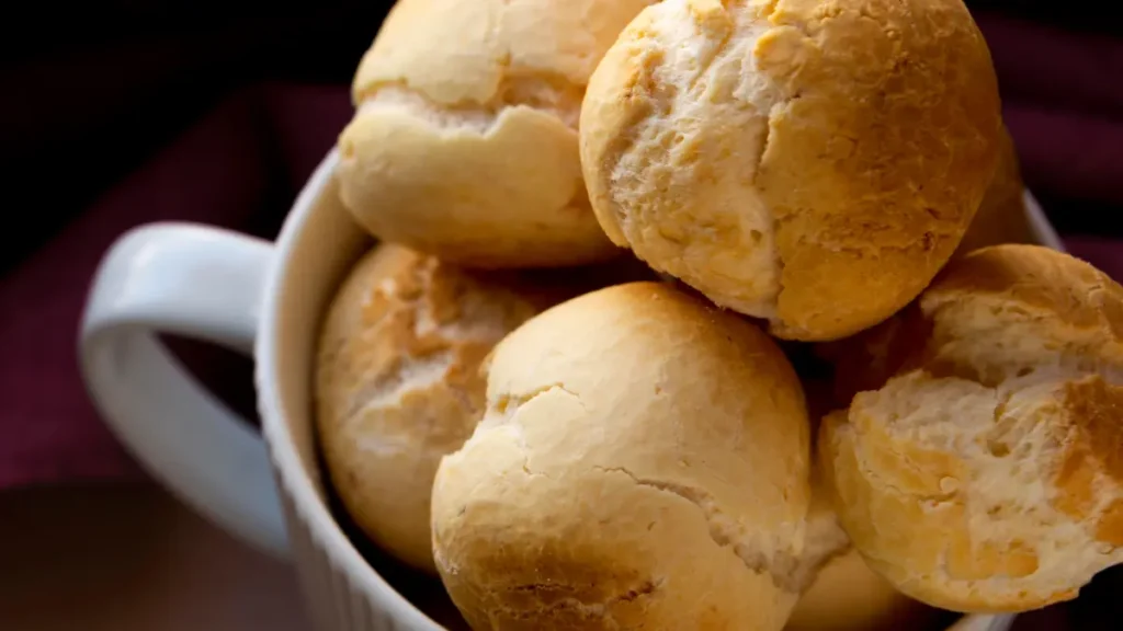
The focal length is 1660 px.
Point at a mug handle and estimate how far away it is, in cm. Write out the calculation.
Location: (157, 380)
Edge pixels: (148, 226), (240, 538)
Size in the image = sqrt((240 - 148)**2 + (538 - 226)**2) = 325 px
True size ~ 5.0 cm
Distance = focal length * true size / size in the image = 1660 * 5.0 / 325 = 25.5 cm
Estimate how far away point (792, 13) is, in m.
0.18
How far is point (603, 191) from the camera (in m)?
0.19
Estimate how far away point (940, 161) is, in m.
0.19
